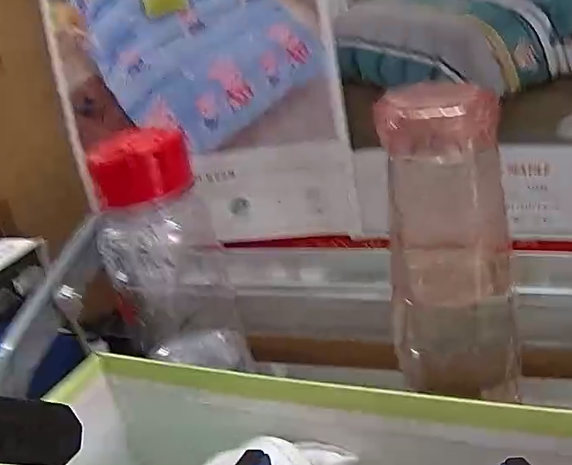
range to the spot at (x=299, y=197) (cm): 41.5
the spot at (x=485, y=393) depth (from camera) (cm): 28.4
the spot at (x=164, y=446) / the spot at (x=163, y=273) distance (cm): 9.2
depth reading for the spot at (x=163, y=273) (cm): 33.4
shallower of the spot at (x=444, y=446) and the spot at (x=164, y=446): spot at (x=444, y=446)
the spot at (x=361, y=33) distance from viewpoint (cm): 36.0
distance the spot at (x=299, y=197) to the spot at (x=444, y=446) (cm): 20.9
